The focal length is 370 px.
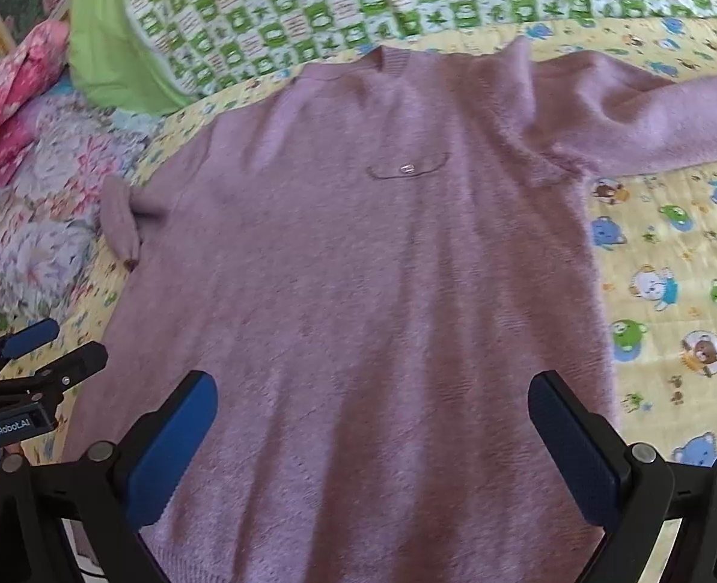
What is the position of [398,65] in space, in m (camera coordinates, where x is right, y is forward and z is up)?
(0.045, 0.374, 0.263)

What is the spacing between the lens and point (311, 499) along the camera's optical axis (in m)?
0.198

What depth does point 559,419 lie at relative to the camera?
0.083 meters

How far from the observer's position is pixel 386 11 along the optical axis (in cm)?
39.6

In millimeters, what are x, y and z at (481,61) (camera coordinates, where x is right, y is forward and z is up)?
(127, 317, 238)

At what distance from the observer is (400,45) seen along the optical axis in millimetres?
407

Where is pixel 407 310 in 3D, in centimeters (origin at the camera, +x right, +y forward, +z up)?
(3.3, 25.0, -1.3)

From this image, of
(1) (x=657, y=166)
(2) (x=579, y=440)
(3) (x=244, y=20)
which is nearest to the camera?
(2) (x=579, y=440)

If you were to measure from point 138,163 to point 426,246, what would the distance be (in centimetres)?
58.7

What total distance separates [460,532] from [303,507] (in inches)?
3.72

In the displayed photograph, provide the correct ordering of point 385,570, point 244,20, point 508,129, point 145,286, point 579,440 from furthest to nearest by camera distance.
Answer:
point 244,20, point 145,286, point 508,129, point 385,570, point 579,440

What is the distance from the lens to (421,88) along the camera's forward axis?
35.1 cm

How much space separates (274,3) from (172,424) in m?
0.554

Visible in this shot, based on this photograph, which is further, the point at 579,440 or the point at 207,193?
the point at 207,193

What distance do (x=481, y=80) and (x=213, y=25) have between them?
16.93 inches

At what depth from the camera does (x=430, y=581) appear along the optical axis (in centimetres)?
14.2

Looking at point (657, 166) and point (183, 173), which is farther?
point (183, 173)

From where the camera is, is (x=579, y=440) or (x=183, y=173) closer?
(x=579, y=440)

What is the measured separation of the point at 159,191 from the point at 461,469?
0.486 metres

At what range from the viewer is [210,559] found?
18.7 cm

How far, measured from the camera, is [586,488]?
0.213 ft

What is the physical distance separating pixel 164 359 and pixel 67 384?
0.462ft

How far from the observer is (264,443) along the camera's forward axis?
0.232m
